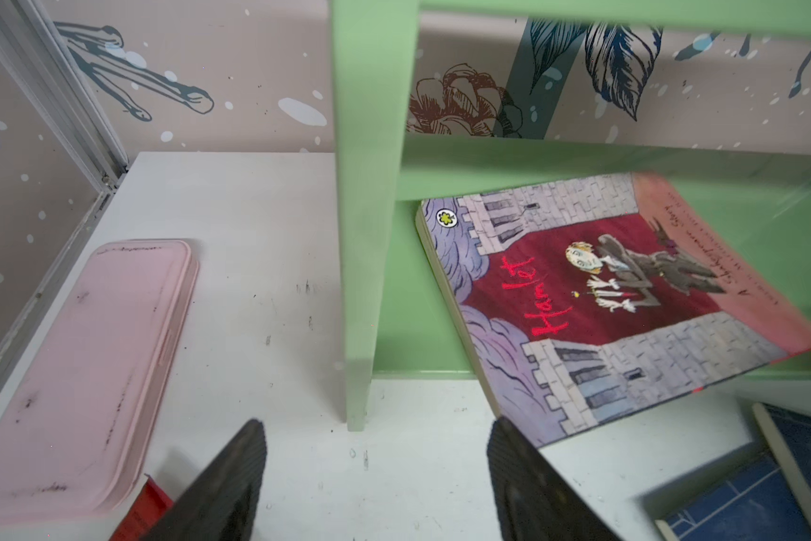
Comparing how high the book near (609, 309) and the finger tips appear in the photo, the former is higher.
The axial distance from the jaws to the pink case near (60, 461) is 6.2 cm.
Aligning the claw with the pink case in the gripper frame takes 20.0 cm left and 11.5 cm down.
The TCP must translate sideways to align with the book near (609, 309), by 12.9 cm right.
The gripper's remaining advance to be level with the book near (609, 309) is 8.1 cm.
